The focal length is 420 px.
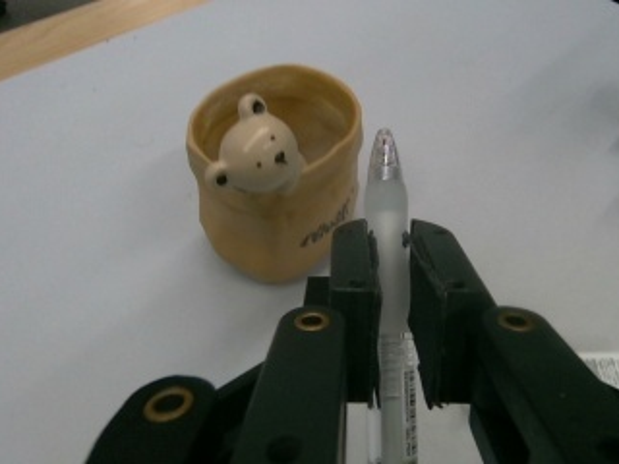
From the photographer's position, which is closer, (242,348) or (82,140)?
(242,348)

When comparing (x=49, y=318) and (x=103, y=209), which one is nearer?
(x=49, y=318)

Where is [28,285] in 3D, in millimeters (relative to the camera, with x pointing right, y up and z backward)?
(-145, -28, -230)

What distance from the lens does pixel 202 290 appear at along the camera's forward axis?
0.741 feet

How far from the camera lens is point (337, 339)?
0.07 meters

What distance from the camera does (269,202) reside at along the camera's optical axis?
6.72 inches

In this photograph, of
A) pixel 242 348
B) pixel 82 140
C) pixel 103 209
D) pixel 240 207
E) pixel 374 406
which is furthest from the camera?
pixel 82 140

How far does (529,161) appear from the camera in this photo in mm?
273

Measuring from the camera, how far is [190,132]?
181 millimetres

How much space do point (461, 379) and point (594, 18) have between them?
1.435 ft

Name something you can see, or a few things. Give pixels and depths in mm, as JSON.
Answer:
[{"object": "bear cup", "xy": [275, 169], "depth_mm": 148}, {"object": "pen", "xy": [387, 207], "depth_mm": 95}]

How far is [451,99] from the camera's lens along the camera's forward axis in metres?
0.31

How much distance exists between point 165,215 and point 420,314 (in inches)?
7.96

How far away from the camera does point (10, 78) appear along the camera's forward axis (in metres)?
0.32

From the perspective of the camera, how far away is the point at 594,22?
36.2cm

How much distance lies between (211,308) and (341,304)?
158mm

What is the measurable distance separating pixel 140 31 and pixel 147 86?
69mm

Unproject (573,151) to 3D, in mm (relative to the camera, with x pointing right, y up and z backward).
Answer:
(185, 56, -277)
